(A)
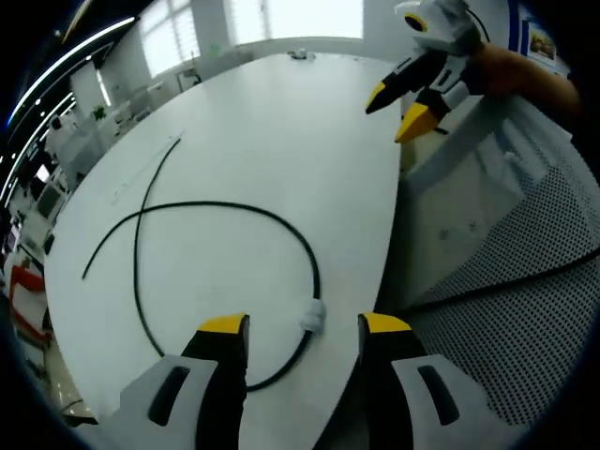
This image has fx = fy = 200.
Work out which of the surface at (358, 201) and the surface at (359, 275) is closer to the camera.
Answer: The surface at (359, 275)
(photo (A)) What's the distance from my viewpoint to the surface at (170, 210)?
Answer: 11.1 inches
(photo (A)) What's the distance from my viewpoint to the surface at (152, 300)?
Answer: 7.8 inches
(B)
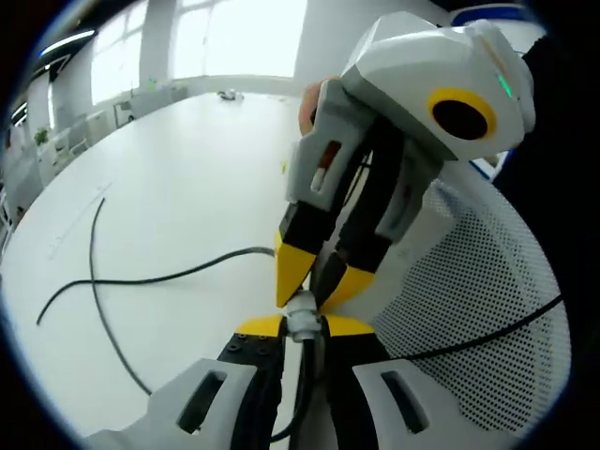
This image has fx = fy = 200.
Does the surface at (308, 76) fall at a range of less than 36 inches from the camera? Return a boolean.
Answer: False
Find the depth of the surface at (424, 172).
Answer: 3.8 inches
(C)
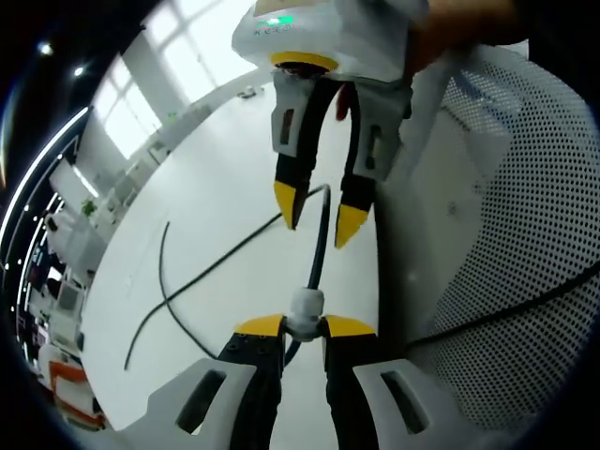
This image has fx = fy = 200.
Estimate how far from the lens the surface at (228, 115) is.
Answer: 40.3 inches
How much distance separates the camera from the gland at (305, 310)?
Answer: 4.3 inches
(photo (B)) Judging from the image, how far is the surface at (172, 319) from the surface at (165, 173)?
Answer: 14.8 inches
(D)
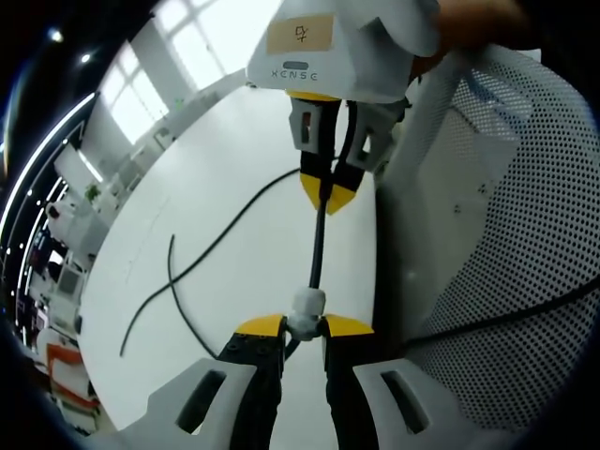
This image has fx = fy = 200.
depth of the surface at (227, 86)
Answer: 72.0 inches
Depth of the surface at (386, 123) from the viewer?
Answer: 4.1 inches
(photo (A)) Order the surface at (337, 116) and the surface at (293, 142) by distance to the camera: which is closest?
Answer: The surface at (293, 142)
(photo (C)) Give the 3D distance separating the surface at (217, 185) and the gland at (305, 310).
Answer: 17.6 inches
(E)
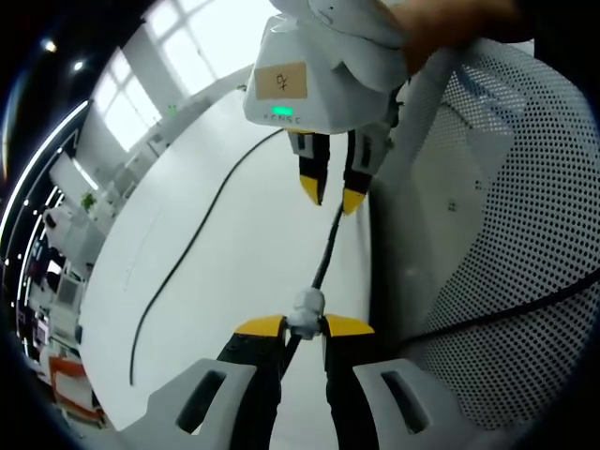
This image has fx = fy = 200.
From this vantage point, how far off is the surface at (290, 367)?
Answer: 6.8 inches
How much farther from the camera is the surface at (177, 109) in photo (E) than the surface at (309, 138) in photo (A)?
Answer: 59.3 inches
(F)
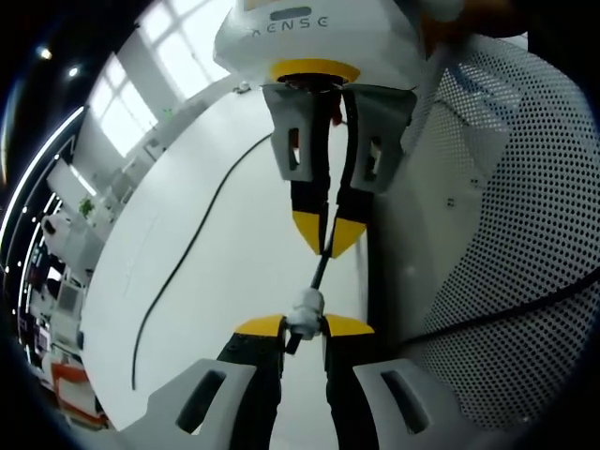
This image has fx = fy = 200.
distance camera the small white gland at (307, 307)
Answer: 4.5 inches
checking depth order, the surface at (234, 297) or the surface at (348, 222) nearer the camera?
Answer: The surface at (348, 222)
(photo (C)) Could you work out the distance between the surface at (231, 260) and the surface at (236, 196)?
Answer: 6.2 inches
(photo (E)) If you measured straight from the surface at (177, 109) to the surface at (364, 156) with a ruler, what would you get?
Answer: 111.8 inches
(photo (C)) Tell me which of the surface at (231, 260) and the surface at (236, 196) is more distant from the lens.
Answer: The surface at (236, 196)
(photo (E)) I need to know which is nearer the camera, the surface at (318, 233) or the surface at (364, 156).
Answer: The surface at (364, 156)
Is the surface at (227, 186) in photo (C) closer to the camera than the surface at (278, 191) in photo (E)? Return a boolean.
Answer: False
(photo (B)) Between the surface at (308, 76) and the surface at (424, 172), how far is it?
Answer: 85.5 inches
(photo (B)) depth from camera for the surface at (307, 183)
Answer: 3.7 inches
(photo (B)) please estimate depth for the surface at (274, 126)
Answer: 29.4 inches
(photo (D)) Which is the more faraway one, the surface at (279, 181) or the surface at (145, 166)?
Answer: The surface at (145, 166)
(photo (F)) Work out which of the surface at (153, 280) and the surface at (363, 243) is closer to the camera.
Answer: The surface at (363, 243)
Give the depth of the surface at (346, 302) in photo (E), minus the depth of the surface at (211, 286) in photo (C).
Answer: -3.3 inches
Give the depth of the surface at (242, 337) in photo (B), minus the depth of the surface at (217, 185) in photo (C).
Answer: -15.2 inches
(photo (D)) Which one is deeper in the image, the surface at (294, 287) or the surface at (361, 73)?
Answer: The surface at (294, 287)
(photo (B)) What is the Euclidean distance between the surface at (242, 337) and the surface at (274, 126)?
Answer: 32.4 inches
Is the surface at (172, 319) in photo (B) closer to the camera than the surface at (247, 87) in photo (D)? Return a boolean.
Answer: True
